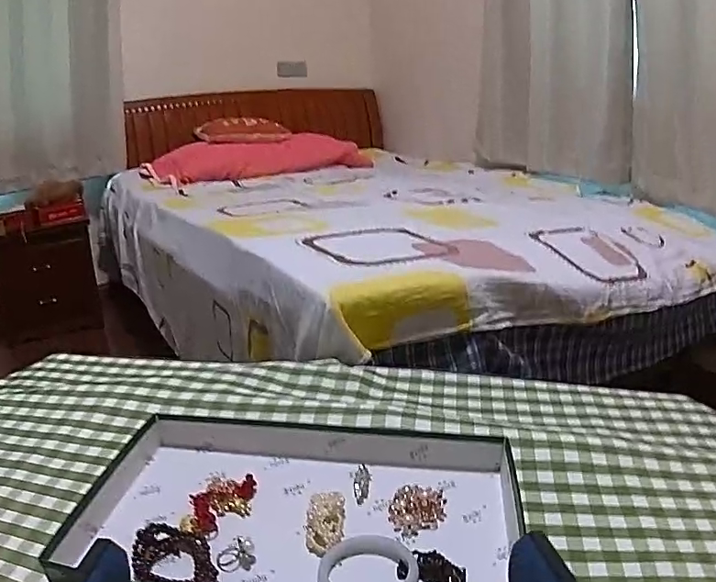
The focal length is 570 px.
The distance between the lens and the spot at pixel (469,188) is 1.771 m.
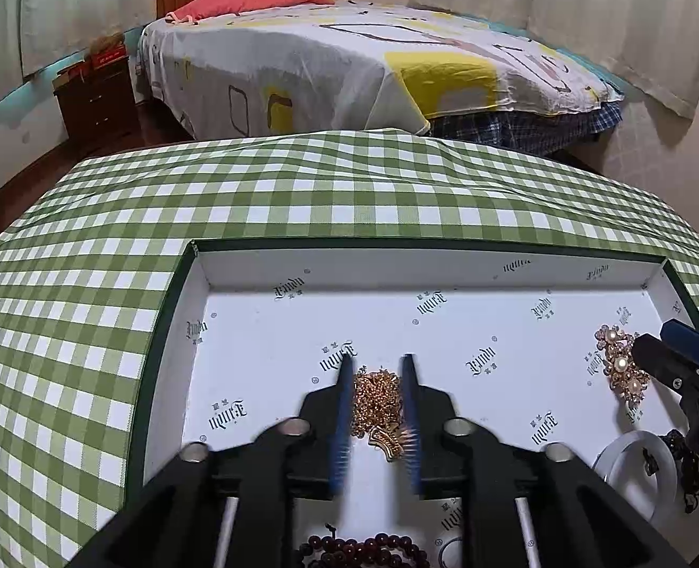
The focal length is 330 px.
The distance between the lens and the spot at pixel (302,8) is 1.089 m.
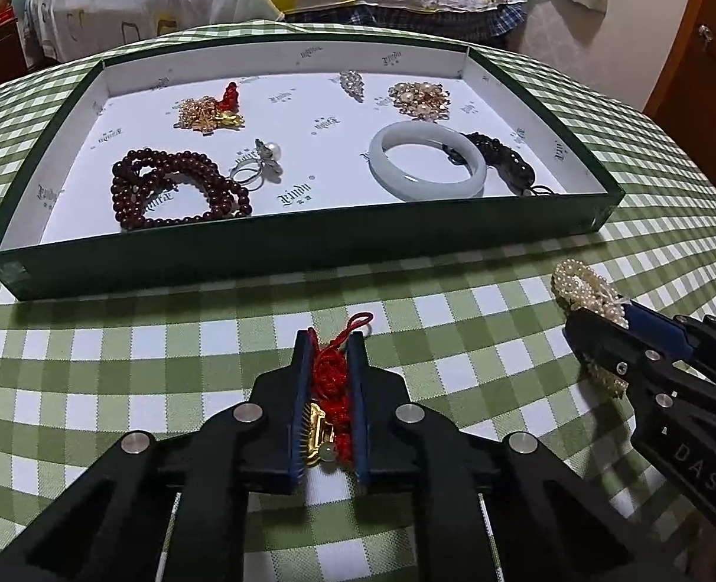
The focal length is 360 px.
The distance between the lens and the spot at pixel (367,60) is 0.265 m.
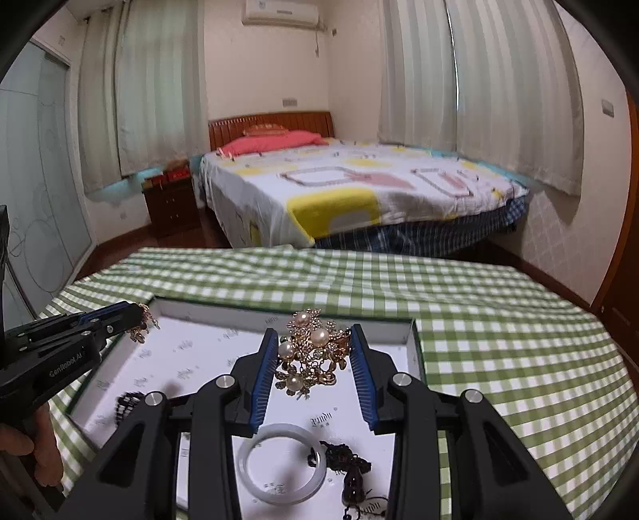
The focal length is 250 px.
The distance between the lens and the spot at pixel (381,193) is 0.536 m.
